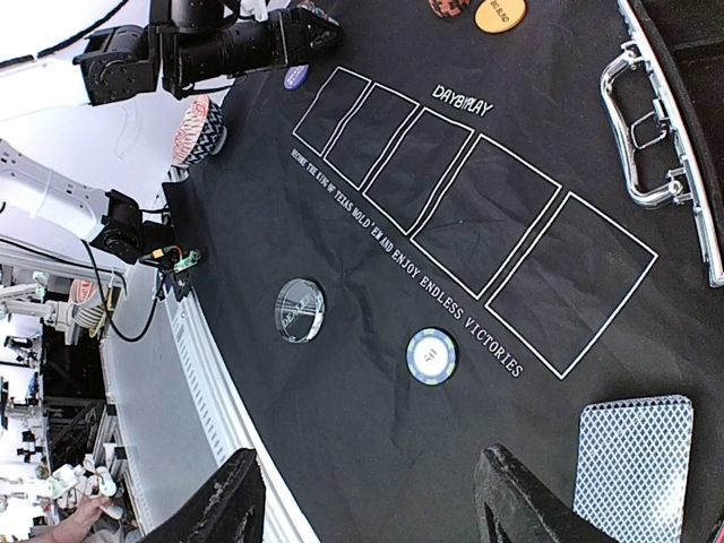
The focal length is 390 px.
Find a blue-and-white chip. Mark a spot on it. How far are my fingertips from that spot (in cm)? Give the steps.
Where the fingertips would meet: at (369, 467), depth: about 9.3 cm
Blue-and-white chip: at (431, 350), depth: about 26.6 cm
Ahead = object depth - fingertip depth = 26.6 - 9.3 = 17.3 cm
Right of the fingertips: about 4.6 cm
Down from the fingertips: about 0.4 cm
Distance = sqrt(ahead^2 + right^2 + down^2) = sqrt(17.3^2 + 4.6^2 + 0.4^2) = 17.9 cm
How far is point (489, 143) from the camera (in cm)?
26.4
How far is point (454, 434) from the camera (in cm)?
24.3
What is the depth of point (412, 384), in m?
0.271
